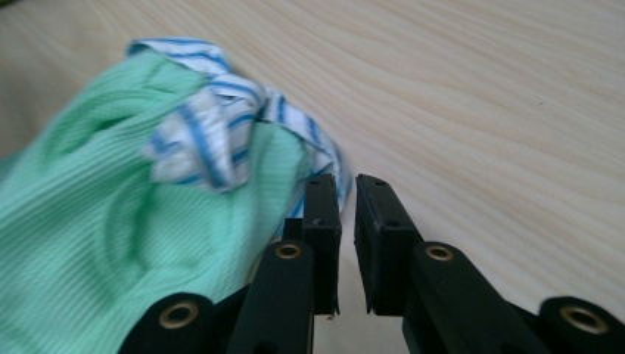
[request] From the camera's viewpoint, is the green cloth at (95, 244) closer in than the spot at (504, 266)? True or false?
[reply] True.
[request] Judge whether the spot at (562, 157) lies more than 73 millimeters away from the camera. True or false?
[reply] True.
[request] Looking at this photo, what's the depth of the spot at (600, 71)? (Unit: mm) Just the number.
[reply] 173
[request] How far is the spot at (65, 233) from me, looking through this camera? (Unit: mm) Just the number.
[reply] 102
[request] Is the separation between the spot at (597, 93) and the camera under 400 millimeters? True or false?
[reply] True.
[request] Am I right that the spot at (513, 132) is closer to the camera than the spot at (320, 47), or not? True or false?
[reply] True.
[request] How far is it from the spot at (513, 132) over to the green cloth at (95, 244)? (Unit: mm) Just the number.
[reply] 183
